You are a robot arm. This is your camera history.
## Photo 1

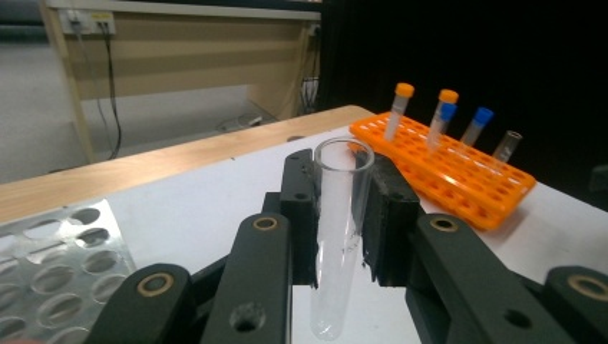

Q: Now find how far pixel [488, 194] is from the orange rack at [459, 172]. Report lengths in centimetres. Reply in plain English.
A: About 4.5cm apart.
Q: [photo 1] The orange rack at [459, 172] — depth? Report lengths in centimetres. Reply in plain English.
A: Looks like 40.2cm.
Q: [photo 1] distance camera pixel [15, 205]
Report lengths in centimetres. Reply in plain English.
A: That's 33.9cm.
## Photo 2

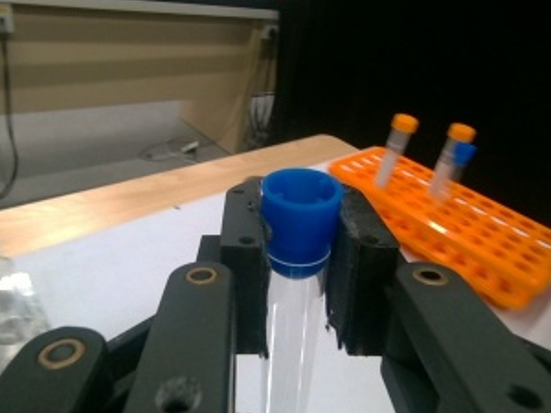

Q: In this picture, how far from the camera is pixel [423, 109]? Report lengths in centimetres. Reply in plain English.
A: I'd say 121.0cm.
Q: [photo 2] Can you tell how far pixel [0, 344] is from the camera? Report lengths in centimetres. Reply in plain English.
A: It's roughly 17.7cm from the lens.
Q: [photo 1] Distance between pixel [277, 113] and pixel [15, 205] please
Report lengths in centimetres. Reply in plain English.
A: The distance is about 187.5cm.
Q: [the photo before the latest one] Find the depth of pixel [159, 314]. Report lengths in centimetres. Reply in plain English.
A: The camera is 5.1cm from pixel [159, 314].
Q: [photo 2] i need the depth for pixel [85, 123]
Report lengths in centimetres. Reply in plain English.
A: About 208.5cm from the camera.
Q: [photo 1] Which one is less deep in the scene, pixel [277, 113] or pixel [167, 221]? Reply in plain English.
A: Pixel [167, 221] is nearer the lens.
